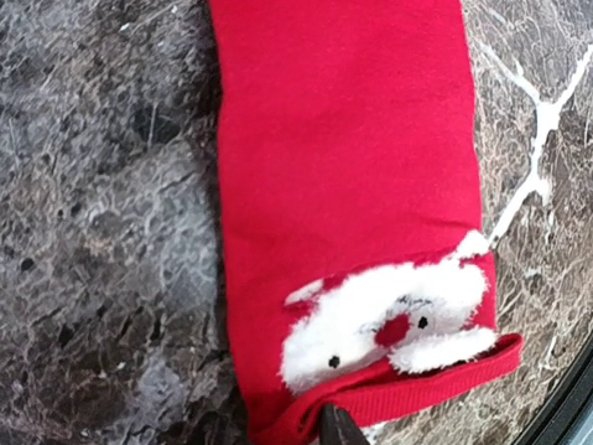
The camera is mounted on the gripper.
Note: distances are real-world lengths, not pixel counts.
The direct distance between the spot at pixel (295,399) and the spot at pixel (298,334) works out to 0.6 inches.
The camera sees the spot at pixel (19,143) at a depth of 2.8 inches.
The spot at pixel (500,6) appears at a camera distance of 5.0 inches.
Going straight from the spot at pixel (27,110) to the spot at pixel (510,239) covers 5.7 inches.
Along the camera's viewing axis, the spot at pixel (295,399) is 3.7 inches out.
